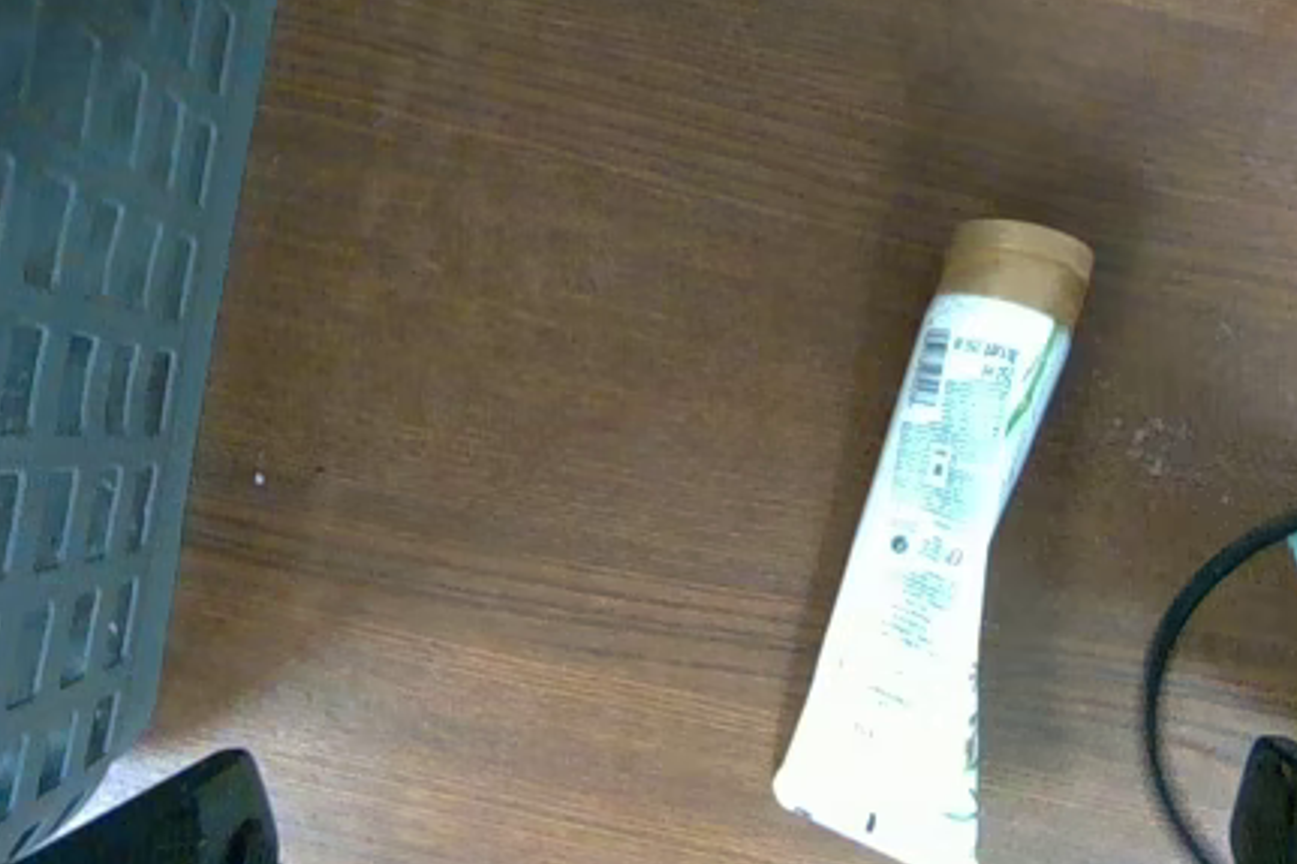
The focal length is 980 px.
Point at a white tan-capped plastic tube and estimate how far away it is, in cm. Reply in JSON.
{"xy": [883, 757], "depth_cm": 32.4}
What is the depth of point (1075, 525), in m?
0.359
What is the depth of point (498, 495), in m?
0.354
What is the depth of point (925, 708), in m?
0.316
